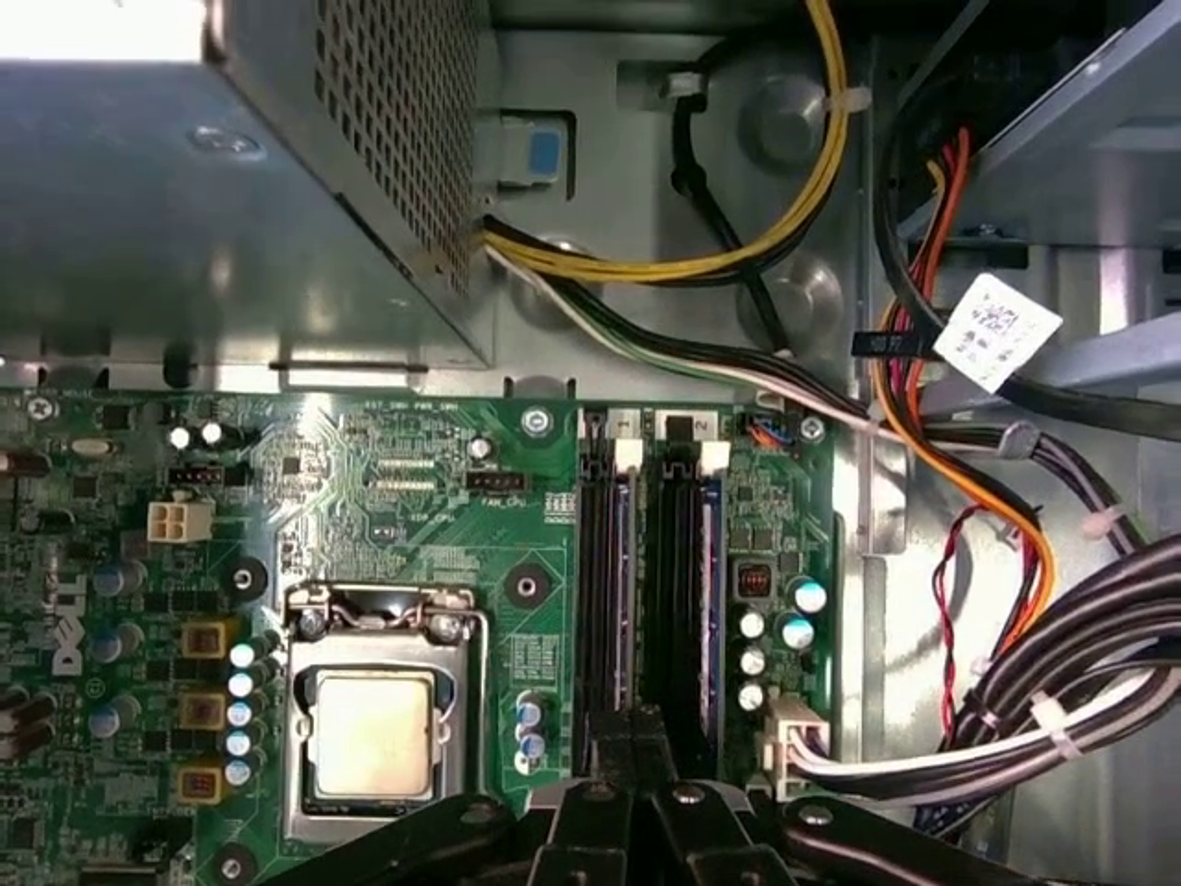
<question>Suppose the image were accidentally flipped left-to-right. On which side of centre would the green motherboard at column 203, row 543 then be, right or left?</question>
<answer>right</answer>
<question>Would taping a card over the left half of the image leave the square silver processor socket mostly uncovered?</question>
<answer>no</answer>
<question>If the square silver processor socket swapped spots with whatever lies at the centre of the frame, would the centre item head right or left?</question>
<answer>left</answer>
